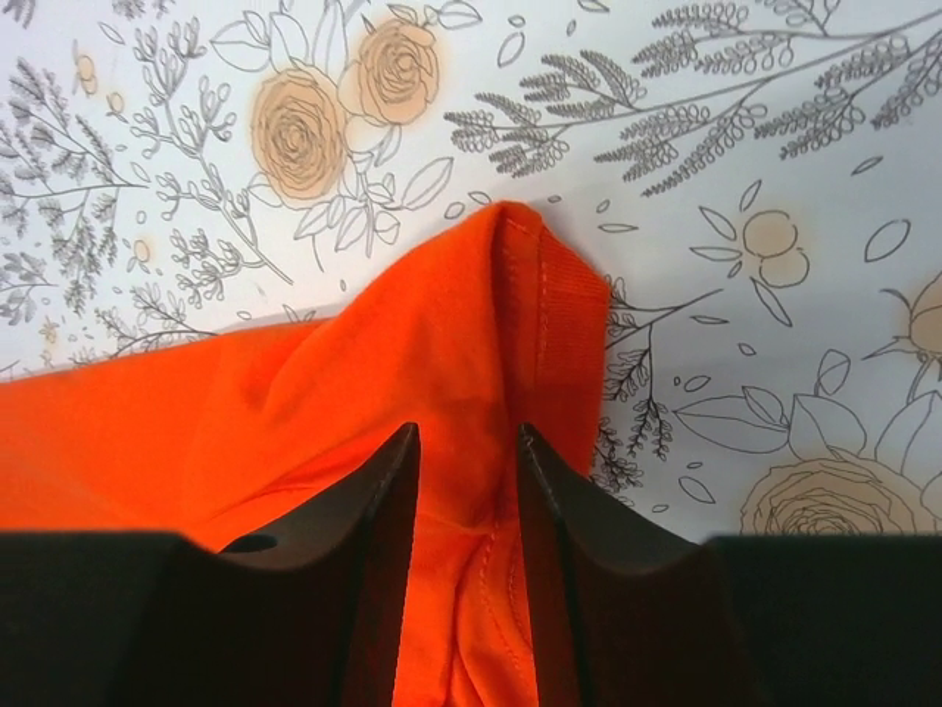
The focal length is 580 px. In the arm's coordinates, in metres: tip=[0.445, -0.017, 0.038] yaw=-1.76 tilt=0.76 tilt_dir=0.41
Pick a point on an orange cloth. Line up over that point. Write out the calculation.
Orange cloth: at (200, 441)
Going straight down, the gripper lands at: (480, 424)
Error right in the image ≈ -0.119 m
Error up in the image ≈ -0.029 m
Image right, in the arm's axes = (cos(yaw), sin(yaw)) = (cos(-1.76), sin(-1.76)) = (-0.188, -0.982)
Image up, in the arm's axes = (-sin(yaw), cos(yaw)) = (0.982, -0.188)
Move = error right × image right + error up × image up = -0.119 × (-0.188, -0.982) + (-0.029) × (0.982, -0.188) = (-0.006, 0.122) m
Goal = tip + move = (0.445, -0.017) + (-0.006, 0.122) = (0.439, 0.105) m
Length of the move = √((-0.006)² + 0.122²) = 0.122 m
Already lined up (within 0.02 m)? 0.122 ≥ 0.02, so no
